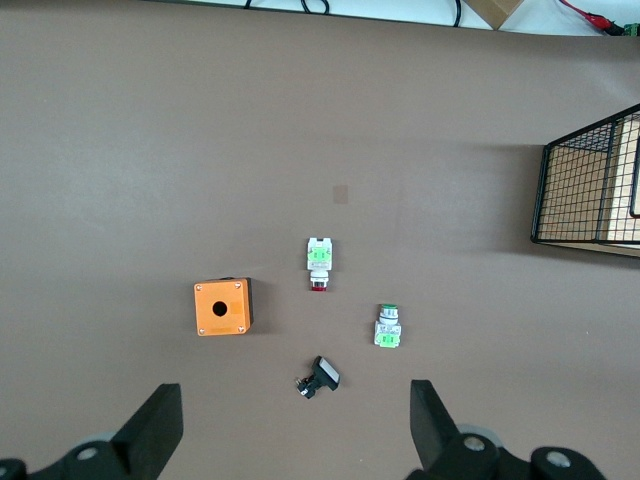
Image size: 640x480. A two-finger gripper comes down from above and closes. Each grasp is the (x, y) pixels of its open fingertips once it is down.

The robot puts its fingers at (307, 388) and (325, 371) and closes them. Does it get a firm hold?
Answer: No

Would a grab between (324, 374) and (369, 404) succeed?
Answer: No

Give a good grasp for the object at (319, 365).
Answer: [[297, 399], [336, 359]]

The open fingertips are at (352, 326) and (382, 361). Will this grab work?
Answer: No

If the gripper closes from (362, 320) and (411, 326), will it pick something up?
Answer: Yes

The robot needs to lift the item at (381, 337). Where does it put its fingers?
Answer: [[369, 321], [405, 326]]

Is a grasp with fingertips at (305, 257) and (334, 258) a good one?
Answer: Yes

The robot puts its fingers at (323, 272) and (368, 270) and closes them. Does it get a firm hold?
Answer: No

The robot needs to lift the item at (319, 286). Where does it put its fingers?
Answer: [[302, 264], [337, 264]]

